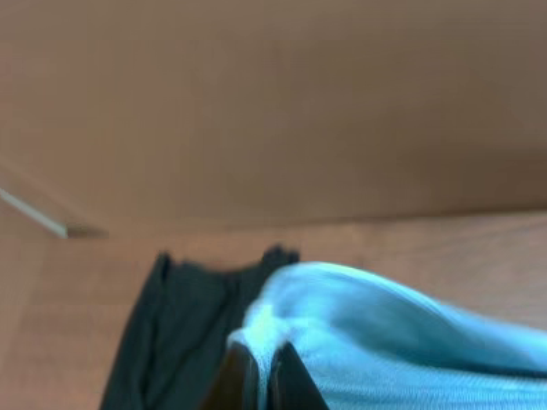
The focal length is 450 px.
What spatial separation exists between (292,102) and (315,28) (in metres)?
0.08

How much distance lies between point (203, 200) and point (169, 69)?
0.727 feet

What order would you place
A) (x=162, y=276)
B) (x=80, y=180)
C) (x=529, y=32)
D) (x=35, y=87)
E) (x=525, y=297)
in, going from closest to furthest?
1. (x=529, y=32)
2. (x=35, y=87)
3. (x=525, y=297)
4. (x=80, y=180)
5. (x=162, y=276)

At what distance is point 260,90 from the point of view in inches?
14.79

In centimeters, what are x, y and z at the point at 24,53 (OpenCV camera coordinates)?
(-20.3, -12.4, 35.8)

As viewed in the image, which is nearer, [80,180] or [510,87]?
[510,87]

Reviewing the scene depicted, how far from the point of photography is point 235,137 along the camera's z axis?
1.427 ft

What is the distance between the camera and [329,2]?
29.7 cm

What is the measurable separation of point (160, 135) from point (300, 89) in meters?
0.16

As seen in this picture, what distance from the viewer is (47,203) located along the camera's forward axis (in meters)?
0.61

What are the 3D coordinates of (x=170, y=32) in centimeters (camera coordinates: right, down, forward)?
(-7.6, -12.8, 32.9)

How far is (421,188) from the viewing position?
48.9cm

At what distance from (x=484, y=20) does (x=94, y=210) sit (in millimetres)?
514

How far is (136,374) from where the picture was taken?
534 mm

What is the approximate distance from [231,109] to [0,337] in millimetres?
494

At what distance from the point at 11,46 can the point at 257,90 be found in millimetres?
201

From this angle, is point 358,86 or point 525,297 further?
point 525,297

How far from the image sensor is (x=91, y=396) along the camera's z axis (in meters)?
0.56

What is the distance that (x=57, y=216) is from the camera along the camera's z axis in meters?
0.65

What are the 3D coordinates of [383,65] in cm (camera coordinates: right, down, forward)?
(8.3, -10.6, 34.1)

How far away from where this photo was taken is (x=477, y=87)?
35.5cm

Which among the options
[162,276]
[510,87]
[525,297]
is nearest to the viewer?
[510,87]

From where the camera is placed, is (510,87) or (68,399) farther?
(68,399)
